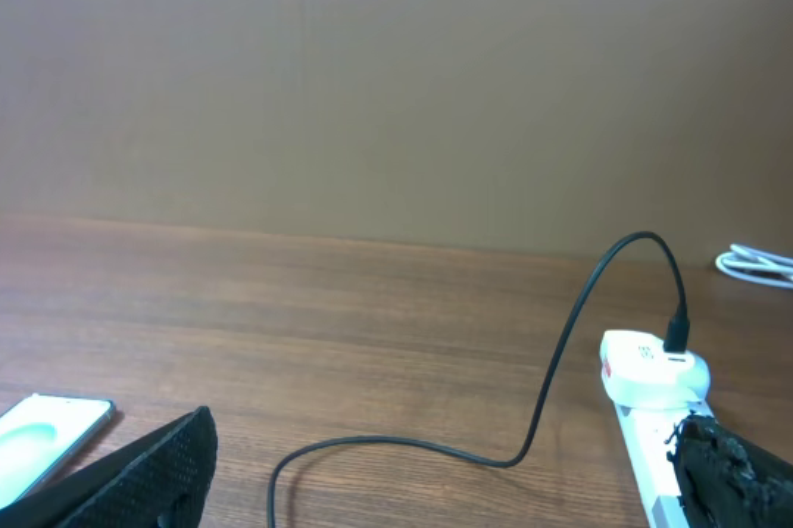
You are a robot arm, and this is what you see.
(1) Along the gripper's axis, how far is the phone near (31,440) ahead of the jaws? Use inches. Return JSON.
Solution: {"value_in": 6.2}
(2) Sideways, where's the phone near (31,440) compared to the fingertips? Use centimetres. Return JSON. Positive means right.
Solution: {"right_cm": -27.0}
